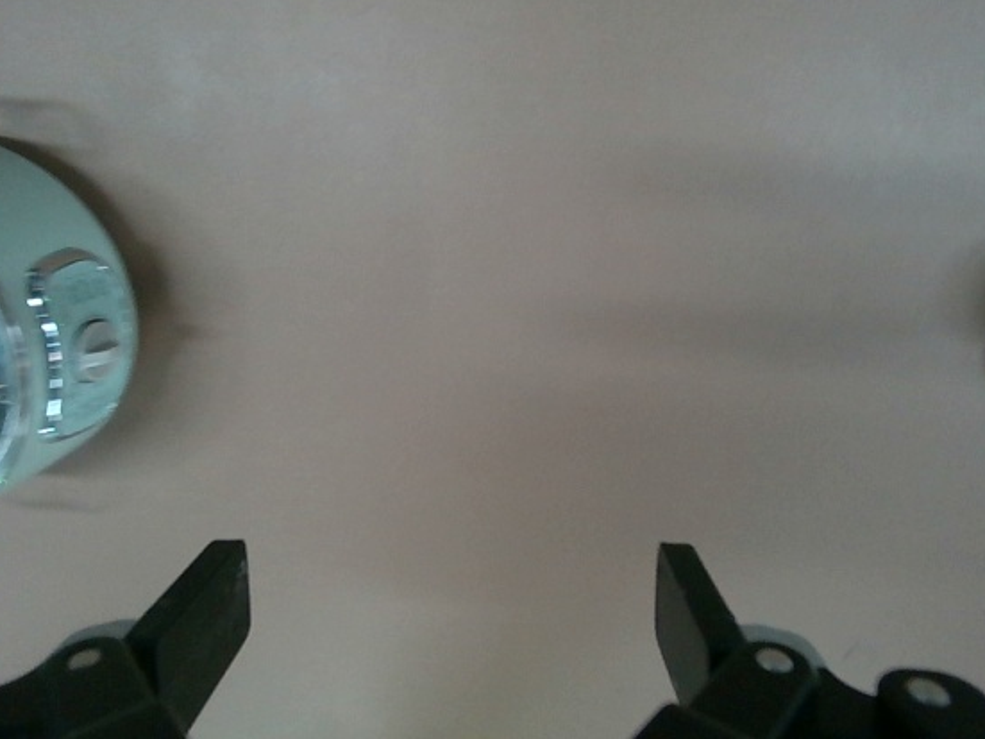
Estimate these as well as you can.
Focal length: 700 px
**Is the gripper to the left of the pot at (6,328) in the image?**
No

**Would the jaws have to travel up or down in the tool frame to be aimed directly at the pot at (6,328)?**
Up

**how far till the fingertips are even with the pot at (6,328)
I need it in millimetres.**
223 mm

